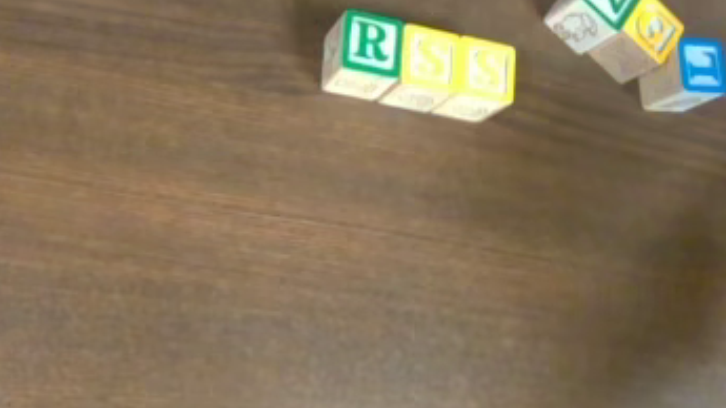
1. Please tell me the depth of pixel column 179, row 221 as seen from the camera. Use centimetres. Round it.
31 cm
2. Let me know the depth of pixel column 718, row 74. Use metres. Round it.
0.41 m
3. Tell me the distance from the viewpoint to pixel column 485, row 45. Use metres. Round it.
0.36 m
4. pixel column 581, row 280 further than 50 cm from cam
no
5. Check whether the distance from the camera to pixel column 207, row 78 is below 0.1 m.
no
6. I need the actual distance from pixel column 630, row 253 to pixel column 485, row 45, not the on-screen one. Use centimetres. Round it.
15 cm
